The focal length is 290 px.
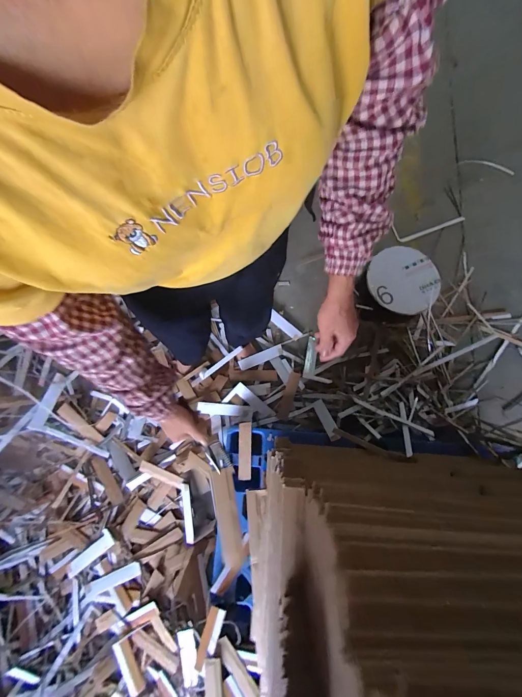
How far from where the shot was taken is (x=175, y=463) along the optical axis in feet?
3.48

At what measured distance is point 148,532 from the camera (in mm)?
1029

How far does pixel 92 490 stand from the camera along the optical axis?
3.405ft

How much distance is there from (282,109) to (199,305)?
1.680 ft

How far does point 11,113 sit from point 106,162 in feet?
0.13

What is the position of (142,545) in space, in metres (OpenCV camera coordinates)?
(-0.409, 0.677, 1.010)

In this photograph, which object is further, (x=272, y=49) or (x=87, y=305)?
(x=87, y=305)

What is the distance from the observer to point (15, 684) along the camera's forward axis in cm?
86.1

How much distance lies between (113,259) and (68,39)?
114 mm

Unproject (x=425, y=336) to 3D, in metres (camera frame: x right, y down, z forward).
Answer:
(0.642, -0.047, 1.148)

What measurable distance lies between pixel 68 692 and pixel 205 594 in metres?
0.50

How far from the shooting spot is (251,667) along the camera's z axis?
2.712 ft

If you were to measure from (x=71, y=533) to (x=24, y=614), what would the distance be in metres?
0.27

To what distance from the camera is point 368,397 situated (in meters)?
1.08

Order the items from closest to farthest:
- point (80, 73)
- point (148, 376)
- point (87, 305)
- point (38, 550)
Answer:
point (80, 73) < point (87, 305) < point (148, 376) < point (38, 550)

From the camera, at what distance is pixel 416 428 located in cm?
100.1

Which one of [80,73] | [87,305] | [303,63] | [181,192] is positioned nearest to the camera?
[80,73]

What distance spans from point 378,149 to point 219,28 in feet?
0.76

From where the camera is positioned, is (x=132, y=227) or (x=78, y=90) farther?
(x=132, y=227)

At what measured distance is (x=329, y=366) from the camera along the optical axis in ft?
3.82

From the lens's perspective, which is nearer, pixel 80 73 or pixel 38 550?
pixel 80 73

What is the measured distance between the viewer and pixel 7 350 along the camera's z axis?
1.00 m

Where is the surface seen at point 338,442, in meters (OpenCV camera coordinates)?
(0.255, 0.309, 0.966)
